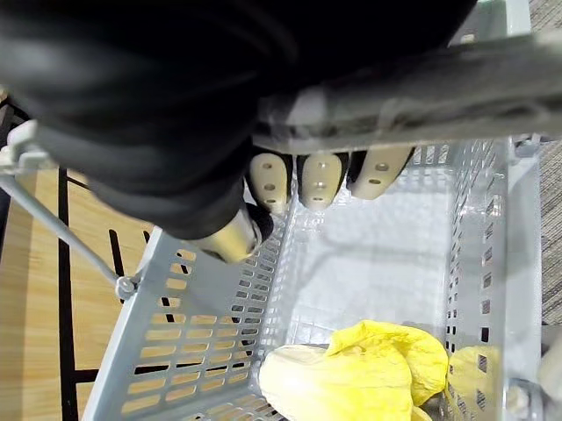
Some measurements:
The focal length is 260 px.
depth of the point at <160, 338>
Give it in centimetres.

21.8

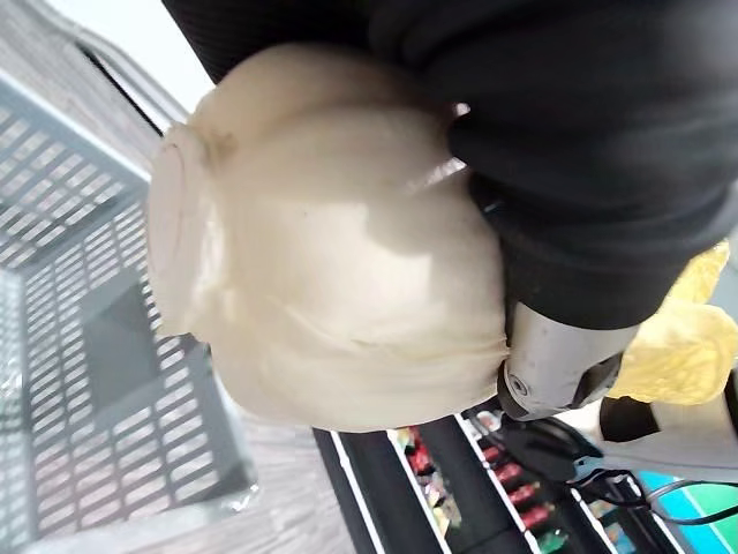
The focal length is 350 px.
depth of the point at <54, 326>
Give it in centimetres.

32.1

